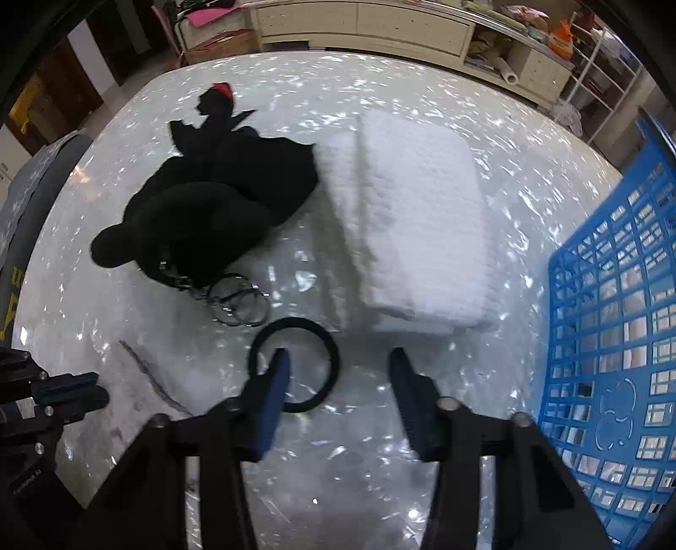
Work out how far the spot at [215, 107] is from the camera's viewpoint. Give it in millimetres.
135 mm.
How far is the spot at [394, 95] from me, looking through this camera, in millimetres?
196 mm.
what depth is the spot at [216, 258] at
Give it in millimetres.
105 mm.
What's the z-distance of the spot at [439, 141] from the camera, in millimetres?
128 mm.
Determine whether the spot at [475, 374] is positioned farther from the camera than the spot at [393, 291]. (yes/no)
Yes.
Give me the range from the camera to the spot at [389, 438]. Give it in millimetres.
115 mm.
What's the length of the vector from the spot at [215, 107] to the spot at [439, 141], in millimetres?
153 mm.
